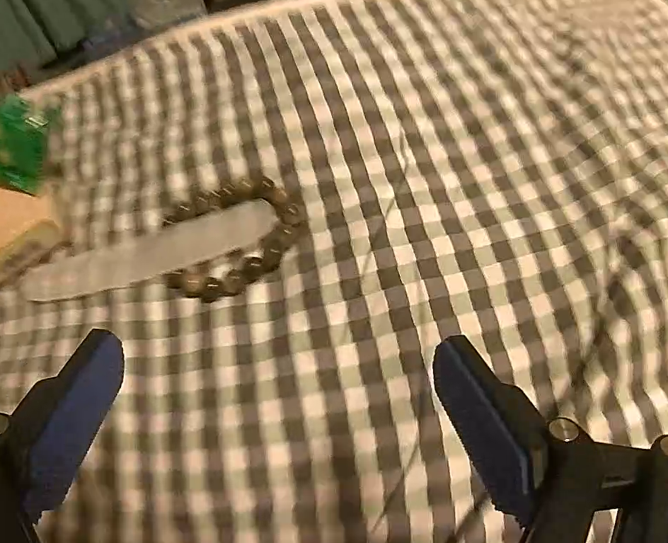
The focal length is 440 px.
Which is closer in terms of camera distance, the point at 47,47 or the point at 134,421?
the point at 134,421

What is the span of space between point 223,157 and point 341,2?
0.528ft

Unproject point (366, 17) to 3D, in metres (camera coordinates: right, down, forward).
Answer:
(0.029, -0.182, 0.278)

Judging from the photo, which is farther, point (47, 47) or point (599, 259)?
point (47, 47)

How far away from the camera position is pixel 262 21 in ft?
0.967

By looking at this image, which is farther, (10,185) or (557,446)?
(10,185)

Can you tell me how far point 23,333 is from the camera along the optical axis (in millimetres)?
215

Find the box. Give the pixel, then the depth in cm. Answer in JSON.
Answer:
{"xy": [8, 231], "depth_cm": 21.8}

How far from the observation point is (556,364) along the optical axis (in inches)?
6.96

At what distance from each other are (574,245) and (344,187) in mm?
125

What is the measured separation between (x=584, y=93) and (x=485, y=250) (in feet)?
0.439

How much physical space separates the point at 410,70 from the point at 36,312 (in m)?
0.282

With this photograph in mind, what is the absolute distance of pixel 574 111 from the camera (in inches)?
8.84

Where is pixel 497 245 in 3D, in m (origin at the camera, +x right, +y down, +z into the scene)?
(0.080, -0.011, 0.203)

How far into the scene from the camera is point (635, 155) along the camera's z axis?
0.209 metres

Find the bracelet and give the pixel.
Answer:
(290, 212)

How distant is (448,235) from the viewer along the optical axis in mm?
210

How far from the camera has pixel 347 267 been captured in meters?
0.212

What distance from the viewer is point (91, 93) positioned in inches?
11.47
